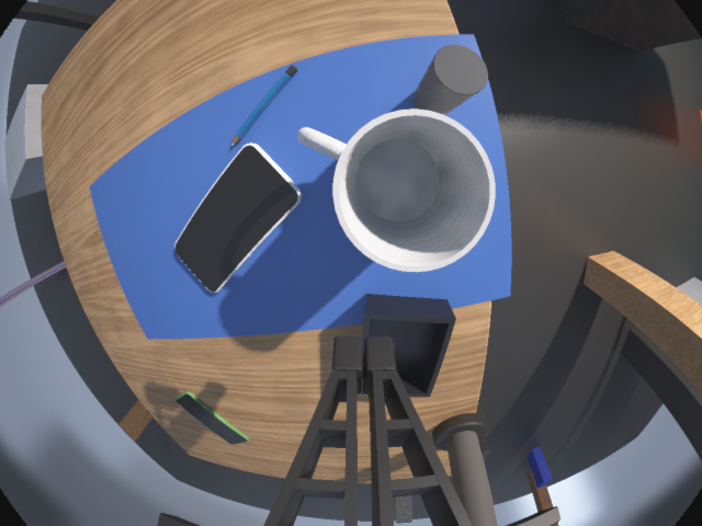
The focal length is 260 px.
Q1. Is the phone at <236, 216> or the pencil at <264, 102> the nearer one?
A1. It's the pencil.

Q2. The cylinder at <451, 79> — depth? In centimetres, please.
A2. The camera is 10.9 cm from the cylinder at <451, 79>.

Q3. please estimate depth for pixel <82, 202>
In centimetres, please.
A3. It's about 25.2 cm away.

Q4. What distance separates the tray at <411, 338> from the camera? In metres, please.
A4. 0.268 m or so.

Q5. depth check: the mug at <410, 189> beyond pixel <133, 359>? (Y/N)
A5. N.

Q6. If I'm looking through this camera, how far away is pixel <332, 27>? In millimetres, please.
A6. I'd estimate 166 mm.

